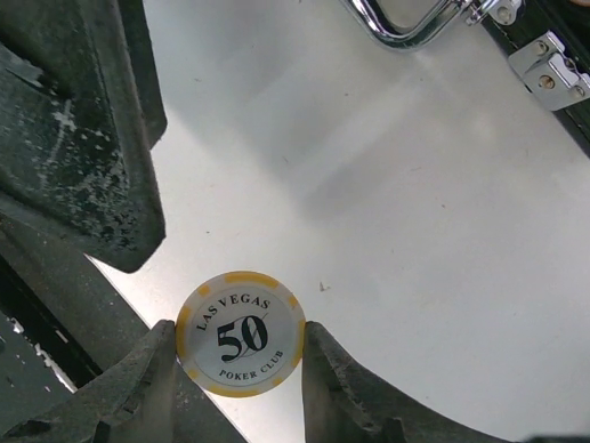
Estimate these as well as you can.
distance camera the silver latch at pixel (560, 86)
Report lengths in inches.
The camera is 7 inches from the silver latch at pixel (560, 86).
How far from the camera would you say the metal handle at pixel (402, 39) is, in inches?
That's 7 inches.
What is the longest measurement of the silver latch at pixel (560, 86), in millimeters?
close to 27 millimeters
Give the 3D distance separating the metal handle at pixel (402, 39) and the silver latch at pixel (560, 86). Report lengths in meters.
Straight line: 0.06 meters.
